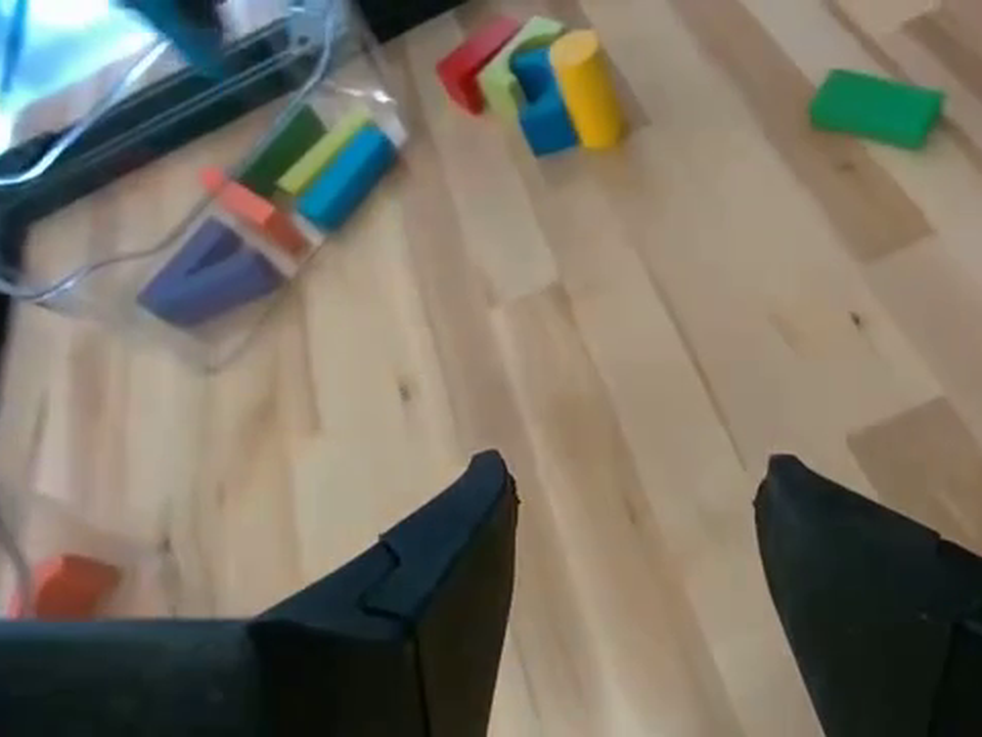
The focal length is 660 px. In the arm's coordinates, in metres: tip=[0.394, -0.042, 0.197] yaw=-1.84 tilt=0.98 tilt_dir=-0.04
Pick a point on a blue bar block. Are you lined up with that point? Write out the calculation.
Blue bar block: pixel (336, 193)
Going straight down, the gripper lands at: (756, 678)
Offset right in the picture ≈ -0.216 m
Offset up in the picture ≈ 0.290 m
Picture right, in the arm's axes = (cos(yaw), sin(yaw)) = (cos(-1.84), sin(-1.84)) = (-0.266, -0.964)
Picture up, in the arm's axes = (-sin(yaw), cos(yaw)) = (0.964, -0.266)
Move = offset right × picture right + offset up × picture up = -0.216 × (-0.266, -0.964) + 0.290 × (0.964, -0.266) = (0.337, 0.131) m
New position = tip + move = (0.394, -0.042) + (0.337, 0.131) = (0.731, 0.089) m
Length of the move = √(0.337² + 0.131²) = 0.362 m
Lined up (within 0.02 m)? 0.362 ≥ 0.02, so no
